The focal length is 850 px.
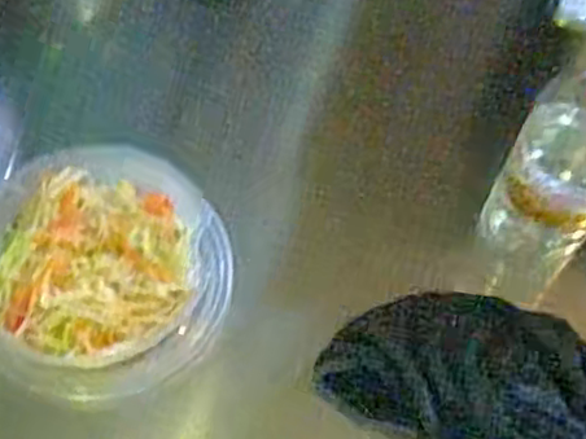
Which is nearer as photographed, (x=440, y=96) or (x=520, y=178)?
(x=520, y=178)

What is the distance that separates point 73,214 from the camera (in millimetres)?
576

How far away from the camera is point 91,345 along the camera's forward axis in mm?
529

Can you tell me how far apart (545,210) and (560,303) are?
0.14 metres

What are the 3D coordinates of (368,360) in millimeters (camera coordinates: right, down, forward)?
(48, 89, 544)

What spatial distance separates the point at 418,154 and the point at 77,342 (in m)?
0.43

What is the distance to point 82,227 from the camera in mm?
571

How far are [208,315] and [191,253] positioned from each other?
1.88 inches

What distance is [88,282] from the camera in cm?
54.3

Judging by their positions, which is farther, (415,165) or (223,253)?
(415,165)

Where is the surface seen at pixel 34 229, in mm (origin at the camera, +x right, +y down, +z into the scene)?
(-174, 7, 569)

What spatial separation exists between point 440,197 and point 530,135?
0.974 ft

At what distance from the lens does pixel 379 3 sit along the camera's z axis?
2.653ft

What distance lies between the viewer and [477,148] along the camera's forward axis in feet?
2.62

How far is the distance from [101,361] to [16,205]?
12.8 cm

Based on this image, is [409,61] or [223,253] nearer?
[223,253]

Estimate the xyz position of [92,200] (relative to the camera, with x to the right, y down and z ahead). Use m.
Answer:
(-0.139, -0.013, 0.586)

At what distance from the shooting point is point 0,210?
57.0 cm

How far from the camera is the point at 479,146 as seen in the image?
31.43 inches

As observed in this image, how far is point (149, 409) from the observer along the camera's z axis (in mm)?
1129

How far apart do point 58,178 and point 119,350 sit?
135mm
